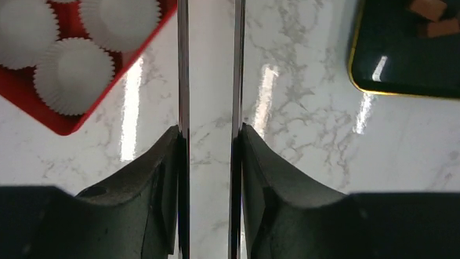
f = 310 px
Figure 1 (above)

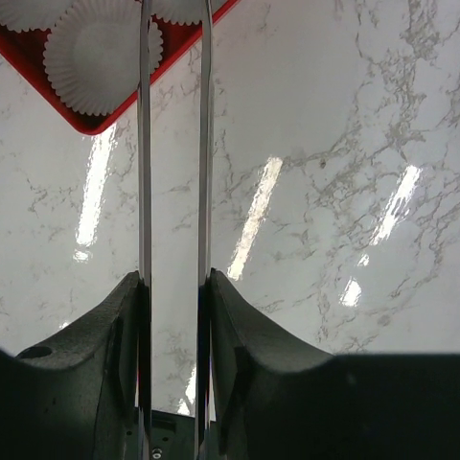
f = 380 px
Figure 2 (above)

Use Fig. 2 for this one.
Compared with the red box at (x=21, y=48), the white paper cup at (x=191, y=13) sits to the right in the photo.
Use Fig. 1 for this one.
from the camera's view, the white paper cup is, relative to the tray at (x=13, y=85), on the right.
